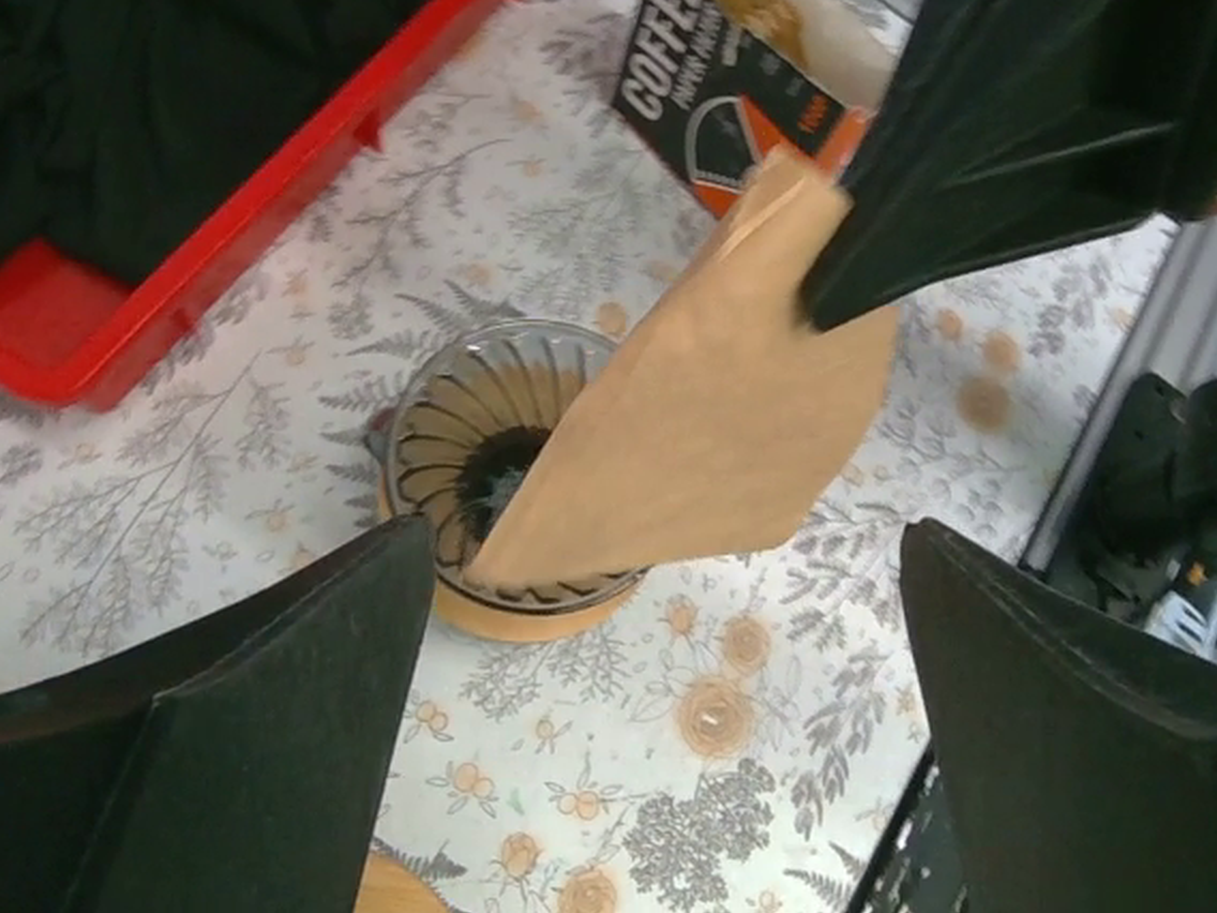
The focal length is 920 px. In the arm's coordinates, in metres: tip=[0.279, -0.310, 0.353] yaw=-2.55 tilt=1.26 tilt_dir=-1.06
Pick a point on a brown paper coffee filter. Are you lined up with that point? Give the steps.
Brown paper coffee filter: pixel (699, 448)
Spot straight below the gripper: (502, 695)
Gap right in the image ≈ 0.019 m
Gap up in the image ≈ 0.032 m
Image right, in the arm's axes = (cos(yaw), sin(yaw)) = (cos(-2.55), sin(-2.55)) = (-0.830, -0.558)
Image up, in the arm's axes = (-sin(yaw), cos(yaw)) = (0.558, -0.830)
Move = gap right × image right + gap up × image up = 0.019 × (-0.830, -0.558) + 0.032 × (0.558, -0.830) = (0.002, -0.037) m
Goal = tip + move = (0.279, -0.310) + (0.002, -0.037) = (0.281, -0.347) m
Length of the move = √(0.002² + (-0.037)²) = 0.037 m
Lined up (within 0.02 m)? 0.037 ≥ 0.02, so no
